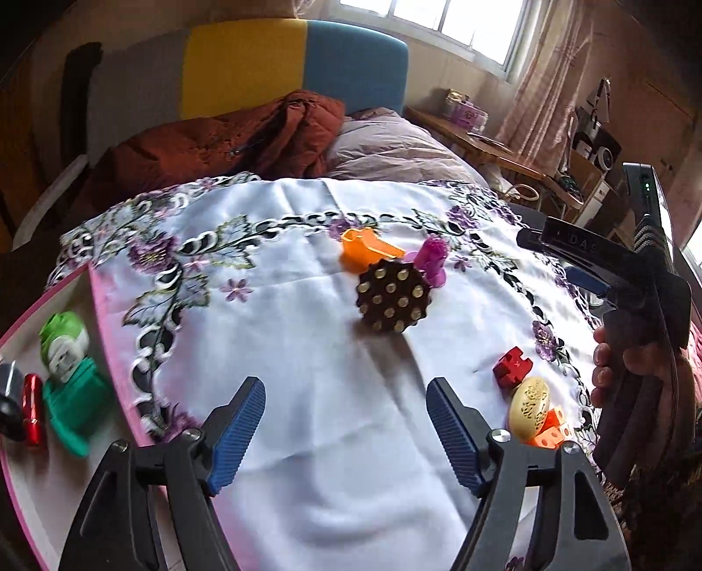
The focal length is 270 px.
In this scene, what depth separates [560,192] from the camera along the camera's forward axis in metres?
1.133

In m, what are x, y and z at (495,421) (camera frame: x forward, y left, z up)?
(0.195, -0.131, -0.100)

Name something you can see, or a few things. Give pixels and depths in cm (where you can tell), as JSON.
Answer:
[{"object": "rust quilt", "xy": [228, 141], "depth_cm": 47.1}, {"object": "pink-rimmed tray", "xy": [101, 316]}, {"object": "magenta suction toy", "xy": [432, 260], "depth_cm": 27.0}, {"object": "white embroidered cloth", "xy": [307, 352], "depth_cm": 20.6}, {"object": "red puzzle block", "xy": [512, 367], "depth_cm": 21.8}, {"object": "dark studded disc", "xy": [391, 295], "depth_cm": 21.0}]

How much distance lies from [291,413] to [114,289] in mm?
215

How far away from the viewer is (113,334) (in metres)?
0.172

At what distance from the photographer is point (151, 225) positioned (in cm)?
25.7

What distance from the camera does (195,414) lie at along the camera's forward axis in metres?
0.154

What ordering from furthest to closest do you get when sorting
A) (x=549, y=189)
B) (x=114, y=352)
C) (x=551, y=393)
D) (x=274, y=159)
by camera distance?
(x=549, y=189)
(x=274, y=159)
(x=551, y=393)
(x=114, y=352)

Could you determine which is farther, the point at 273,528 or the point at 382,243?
the point at 382,243

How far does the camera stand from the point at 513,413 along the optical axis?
0.597 ft

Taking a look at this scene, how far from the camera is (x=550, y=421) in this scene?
18.1 cm

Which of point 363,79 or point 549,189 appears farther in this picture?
point 549,189

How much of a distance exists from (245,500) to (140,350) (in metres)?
0.144

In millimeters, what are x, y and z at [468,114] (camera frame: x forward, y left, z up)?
(936, -586, 909)

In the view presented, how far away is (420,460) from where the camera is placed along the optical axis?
167 millimetres

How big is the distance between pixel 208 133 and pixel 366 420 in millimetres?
703

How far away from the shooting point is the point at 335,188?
36.7cm

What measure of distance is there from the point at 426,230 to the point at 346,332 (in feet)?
0.677
